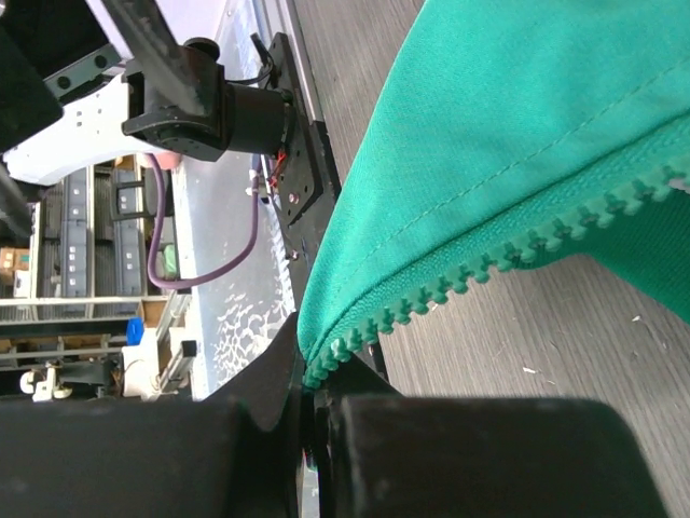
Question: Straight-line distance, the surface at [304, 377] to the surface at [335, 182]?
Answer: roughly 0.319 metres

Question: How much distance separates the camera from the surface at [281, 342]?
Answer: roughly 0.113 metres

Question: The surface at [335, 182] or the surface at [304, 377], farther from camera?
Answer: the surface at [335, 182]

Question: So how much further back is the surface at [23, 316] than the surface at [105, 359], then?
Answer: roughly 2.321 metres

